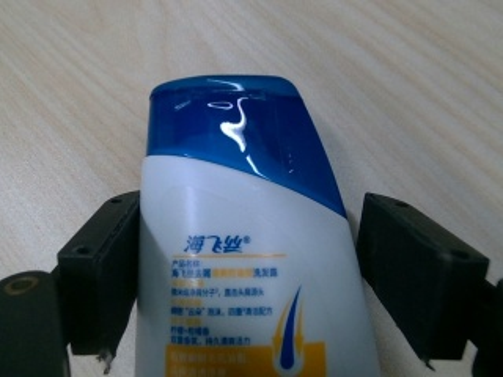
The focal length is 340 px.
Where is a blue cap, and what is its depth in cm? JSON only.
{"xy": [230, 121], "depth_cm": 8.3}
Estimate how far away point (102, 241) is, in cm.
6.7
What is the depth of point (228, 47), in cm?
12.4
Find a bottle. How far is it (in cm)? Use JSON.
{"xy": [250, 303], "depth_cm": 7.3}
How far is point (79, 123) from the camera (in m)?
0.12
